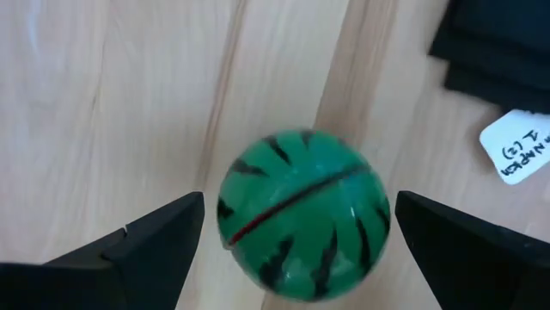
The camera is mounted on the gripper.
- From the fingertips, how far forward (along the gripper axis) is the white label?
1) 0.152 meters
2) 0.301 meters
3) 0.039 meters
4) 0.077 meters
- 3
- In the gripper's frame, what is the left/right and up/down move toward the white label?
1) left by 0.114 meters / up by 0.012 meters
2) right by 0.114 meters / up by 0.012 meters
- 2
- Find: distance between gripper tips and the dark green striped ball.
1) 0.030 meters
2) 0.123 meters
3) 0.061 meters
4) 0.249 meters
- 1
